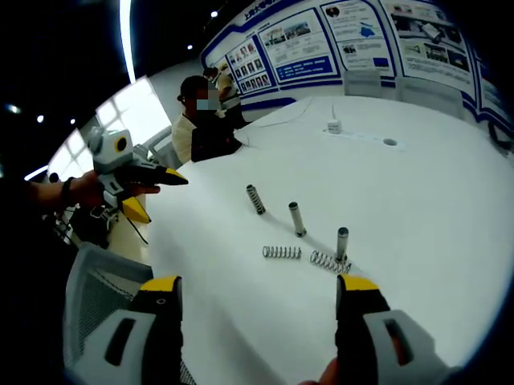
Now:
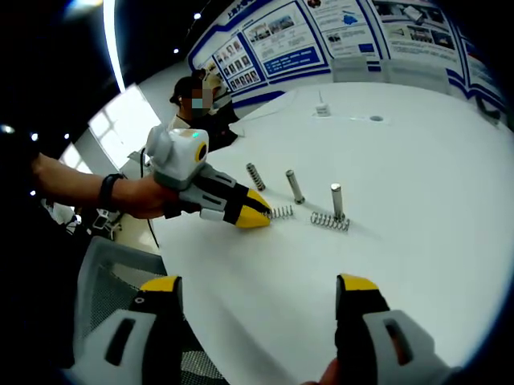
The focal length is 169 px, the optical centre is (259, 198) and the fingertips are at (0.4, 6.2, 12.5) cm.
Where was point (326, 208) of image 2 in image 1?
[327, 245]
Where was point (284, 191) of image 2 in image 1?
[285, 219]
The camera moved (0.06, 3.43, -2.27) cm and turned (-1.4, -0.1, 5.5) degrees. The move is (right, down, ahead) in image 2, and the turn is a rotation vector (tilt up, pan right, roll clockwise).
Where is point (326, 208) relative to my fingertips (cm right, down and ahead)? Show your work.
In image 1: (327, 245)
Lens distortion: too large to triangulate
Estimated depth: about 22.6 cm
Right of the camera: about 9.4 cm
Down from the camera: about 1.5 cm
From the fingertips = (right, down, depth) - fingertips = (9.4, 1.5, 22.6) - (0.4, 6.2, 12.5) = (9.0, -4.7, 10.1) cm
Is that point where the fingertips would close? no
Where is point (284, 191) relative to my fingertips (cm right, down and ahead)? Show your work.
In image 1: (285, 219)
Lens distortion: small
Corrected for the turn = (285, 219) rotated by (1.4, 0.1, -5.5) degrees = (287, 212)
Parallax in y = 212 - 191 = 21 px
Pixels from centre = 212 - 198 = 14 px
Depth = (focal length * move down - pixels from centre * move ahead) / parallax = (169 * 3.43 - 14 * (-2.27)) / 21 = (579.67 - (-31.78)) / 21 = 611.45 / 21 = 29.1 cm
Right of the camera = (x - centre x) * depth / focal length = (284 - 259) * 29.1 / 169 = 4.3 cm
Down from the camera = (y - centre y) * depth / focal length = (191 - 198) * 29.1 / 169 = -1.2 cm
From the fingertips = (right, down, depth) - fingertips = (4.3, -1.2, 29.1) - (0.4, 6.2, 12.5) = (3.9, -7.4, 16.6) cm
Is that point where the fingertips would close? no
